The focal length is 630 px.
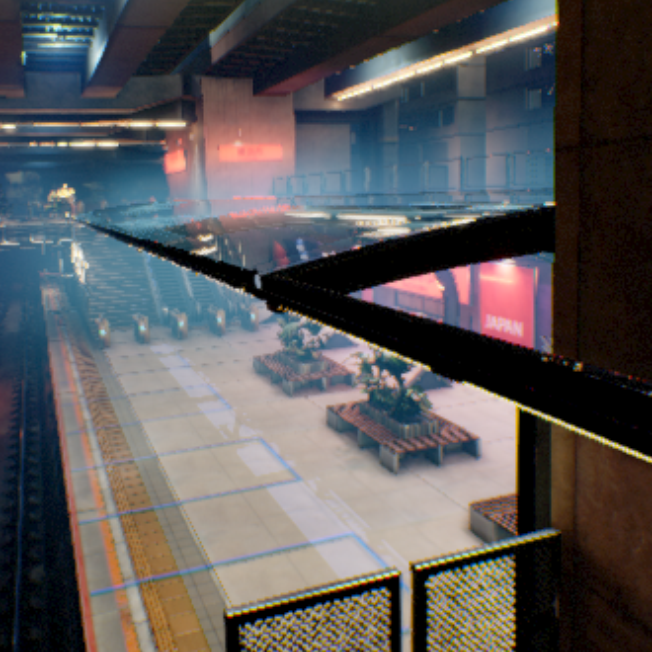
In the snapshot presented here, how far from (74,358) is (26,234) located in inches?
691

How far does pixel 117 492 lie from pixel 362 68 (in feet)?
103

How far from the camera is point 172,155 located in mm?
48028

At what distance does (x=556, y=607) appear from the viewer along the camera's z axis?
197 inches

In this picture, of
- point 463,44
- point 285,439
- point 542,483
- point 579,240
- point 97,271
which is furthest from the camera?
point 97,271

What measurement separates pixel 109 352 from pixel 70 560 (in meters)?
16.9

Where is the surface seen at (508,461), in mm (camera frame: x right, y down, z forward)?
(4659, 3496, 18063)

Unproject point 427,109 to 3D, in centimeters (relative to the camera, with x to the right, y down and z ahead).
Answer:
(913, -2038, 5937)

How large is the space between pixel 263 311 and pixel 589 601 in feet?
117

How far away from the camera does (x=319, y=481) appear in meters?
16.7

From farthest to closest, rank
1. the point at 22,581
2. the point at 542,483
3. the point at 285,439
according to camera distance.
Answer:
1. the point at 285,439
2. the point at 22,581
3. the point at 542,483

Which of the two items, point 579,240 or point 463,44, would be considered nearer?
point 579,240

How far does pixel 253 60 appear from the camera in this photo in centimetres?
3659

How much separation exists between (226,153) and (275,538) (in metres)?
31.7

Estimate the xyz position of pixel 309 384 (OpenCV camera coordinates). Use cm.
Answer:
(-82, 213, 2443)

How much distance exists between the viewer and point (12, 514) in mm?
17153

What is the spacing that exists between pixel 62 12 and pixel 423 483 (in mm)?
22691

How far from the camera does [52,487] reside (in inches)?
757

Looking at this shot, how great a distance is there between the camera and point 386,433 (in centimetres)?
1820

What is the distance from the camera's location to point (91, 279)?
37.8 metres

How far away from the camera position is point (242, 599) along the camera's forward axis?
39.1 feet

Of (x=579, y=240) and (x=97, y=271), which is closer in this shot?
(x=579, y=240)

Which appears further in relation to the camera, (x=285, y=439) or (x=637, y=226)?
(x=285, y=439)
